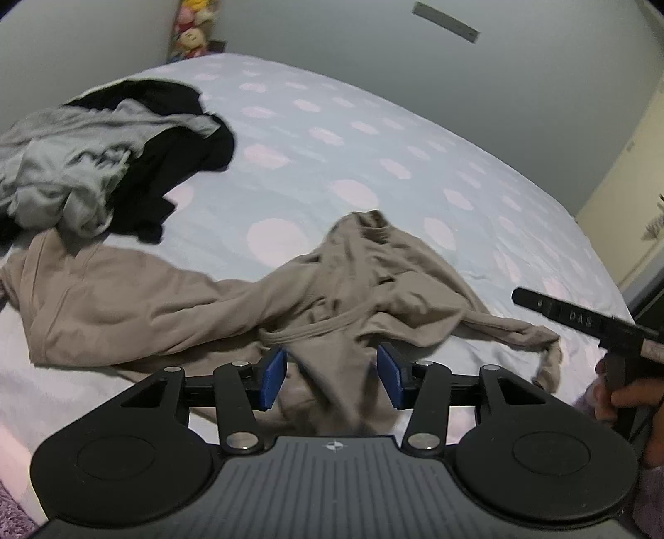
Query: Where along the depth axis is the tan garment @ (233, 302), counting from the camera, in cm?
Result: 21.3
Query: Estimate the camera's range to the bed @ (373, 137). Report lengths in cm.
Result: 62.7
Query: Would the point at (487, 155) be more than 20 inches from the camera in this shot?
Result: yes
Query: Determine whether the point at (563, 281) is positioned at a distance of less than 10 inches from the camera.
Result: no
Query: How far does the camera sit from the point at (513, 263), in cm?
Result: 47.6
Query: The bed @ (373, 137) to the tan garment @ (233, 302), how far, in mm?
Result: 550
